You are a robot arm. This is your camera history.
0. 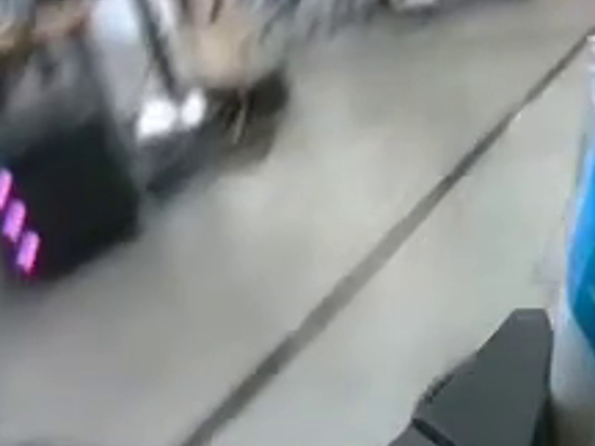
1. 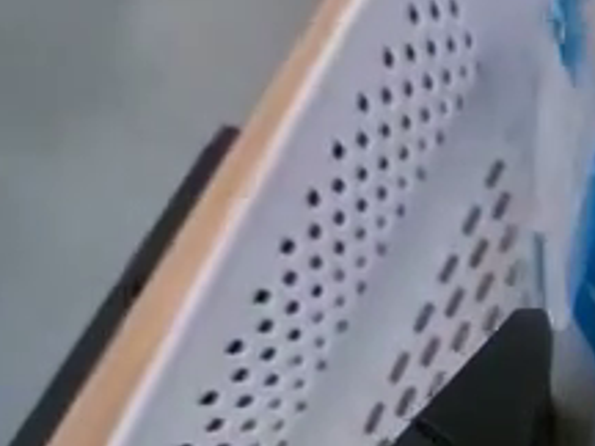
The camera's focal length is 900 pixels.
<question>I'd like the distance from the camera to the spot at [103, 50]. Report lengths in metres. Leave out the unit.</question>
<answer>1.31</answer>
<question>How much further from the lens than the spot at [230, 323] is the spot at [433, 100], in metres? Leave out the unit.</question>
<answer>0.04</answer>
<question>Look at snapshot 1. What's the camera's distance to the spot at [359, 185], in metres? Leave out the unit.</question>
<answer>0.20</answer>
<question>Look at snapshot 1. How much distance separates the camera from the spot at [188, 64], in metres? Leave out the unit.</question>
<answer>1.27</answer>
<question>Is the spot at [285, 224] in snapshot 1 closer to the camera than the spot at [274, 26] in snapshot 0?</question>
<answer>yes</answer>
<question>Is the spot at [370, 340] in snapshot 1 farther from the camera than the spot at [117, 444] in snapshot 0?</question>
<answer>no</answer>
